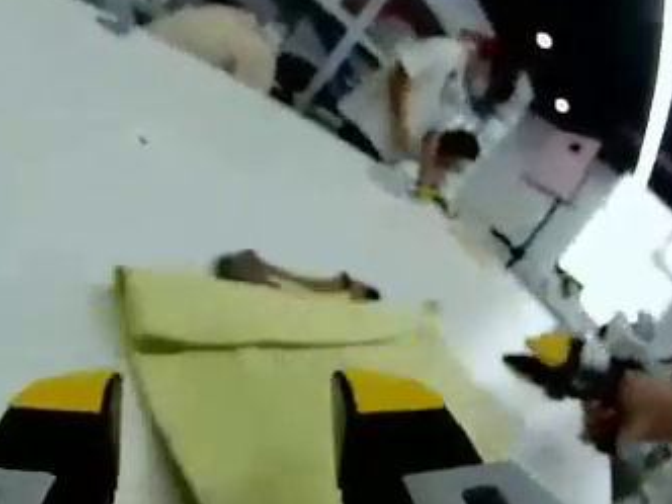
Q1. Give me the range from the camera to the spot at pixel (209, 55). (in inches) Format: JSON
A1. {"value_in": 50.0}

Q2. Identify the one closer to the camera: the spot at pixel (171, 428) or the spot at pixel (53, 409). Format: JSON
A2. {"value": "spot at pixel (53, 409)"}

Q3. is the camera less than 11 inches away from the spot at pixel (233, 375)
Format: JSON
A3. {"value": true}

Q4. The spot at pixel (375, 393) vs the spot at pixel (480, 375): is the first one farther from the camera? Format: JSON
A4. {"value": false}

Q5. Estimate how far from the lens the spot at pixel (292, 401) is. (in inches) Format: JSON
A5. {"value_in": 8.5}

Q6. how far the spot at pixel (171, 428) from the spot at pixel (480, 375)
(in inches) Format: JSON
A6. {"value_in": 16.6}

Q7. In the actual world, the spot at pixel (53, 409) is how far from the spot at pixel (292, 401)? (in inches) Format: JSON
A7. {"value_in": 6.0}

